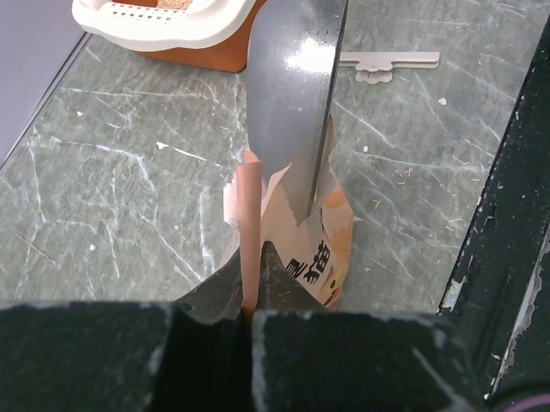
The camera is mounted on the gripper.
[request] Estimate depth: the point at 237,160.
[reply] The camera sees the point at 237,160 at a depth of 18.0 inches.
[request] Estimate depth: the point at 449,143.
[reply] The camera sees the point at 449,143 at a depth of 15.0 inches.
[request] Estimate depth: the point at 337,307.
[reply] The camera sees the point at 337,307 at a depth of 14.1 inches.
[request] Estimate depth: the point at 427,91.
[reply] The camera sees the point at 427,91 at a depth of 16.1 inches.
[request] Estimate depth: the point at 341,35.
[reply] The camera sees the point at 341,35 at a depth of 5.2 inches.
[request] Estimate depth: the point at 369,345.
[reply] The camera sees the point at 369,345 at a depth of 1.3 inches.
